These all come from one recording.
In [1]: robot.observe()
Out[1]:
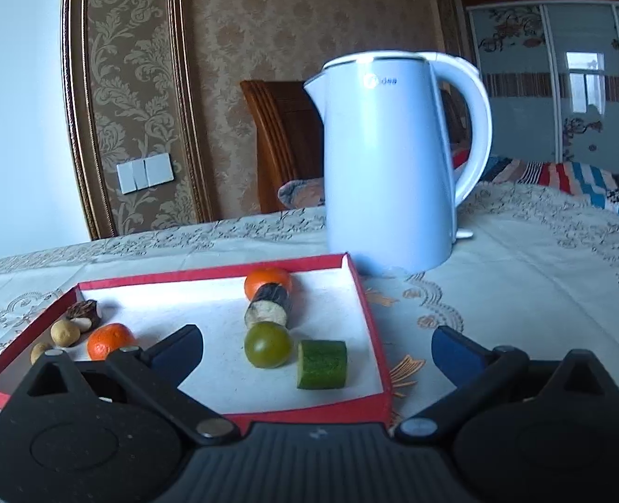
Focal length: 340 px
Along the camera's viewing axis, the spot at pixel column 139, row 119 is 91cm out.
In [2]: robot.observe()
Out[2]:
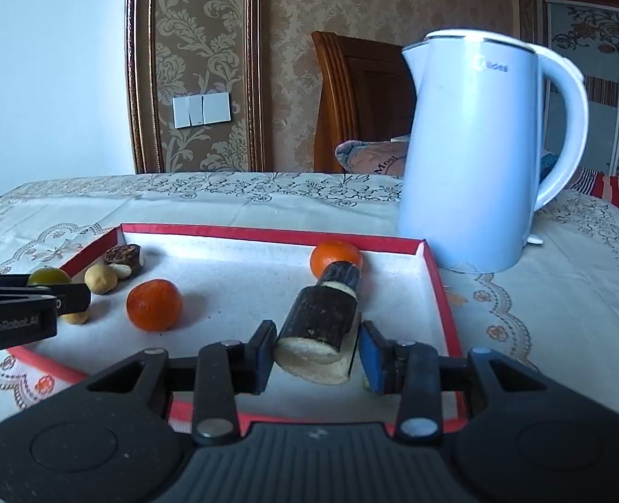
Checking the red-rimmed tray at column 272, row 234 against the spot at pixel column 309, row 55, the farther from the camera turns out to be the spot at pixel column 309, row 55.
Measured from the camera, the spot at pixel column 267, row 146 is 116cm away.
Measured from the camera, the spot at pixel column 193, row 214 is 45cm away.
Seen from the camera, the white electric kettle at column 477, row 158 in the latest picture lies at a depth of 29cm.
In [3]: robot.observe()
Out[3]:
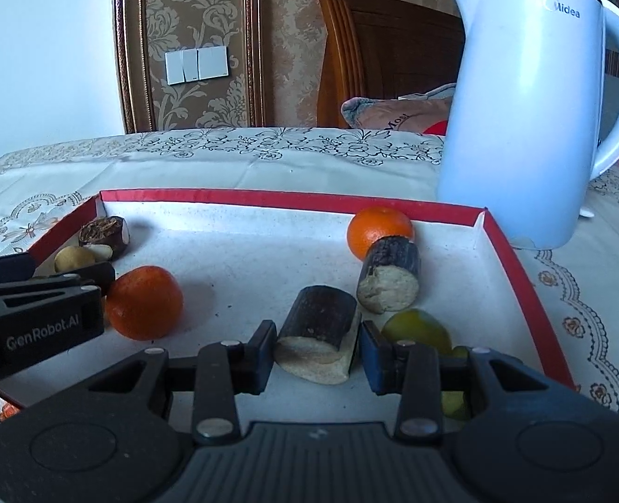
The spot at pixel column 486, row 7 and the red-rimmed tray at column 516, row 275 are 21cm apart.
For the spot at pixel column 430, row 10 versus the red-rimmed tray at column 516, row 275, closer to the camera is the red-rimmed tray at column 516, row 275.
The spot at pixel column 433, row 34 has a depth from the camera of 120cm.
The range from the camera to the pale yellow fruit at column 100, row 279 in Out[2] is 27cm.
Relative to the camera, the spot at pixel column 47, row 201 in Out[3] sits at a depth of 34cm.
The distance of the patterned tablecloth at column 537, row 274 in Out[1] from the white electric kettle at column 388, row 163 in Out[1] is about 20cm.
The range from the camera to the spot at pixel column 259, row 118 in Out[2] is 106cm.
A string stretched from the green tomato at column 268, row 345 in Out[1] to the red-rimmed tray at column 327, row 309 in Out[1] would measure 9cm.
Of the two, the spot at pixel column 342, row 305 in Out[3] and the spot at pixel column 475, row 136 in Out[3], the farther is the spot at pixel column 475, row 136 in Out[3].
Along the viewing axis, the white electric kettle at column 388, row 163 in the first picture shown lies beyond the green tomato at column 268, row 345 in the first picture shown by 10cm.
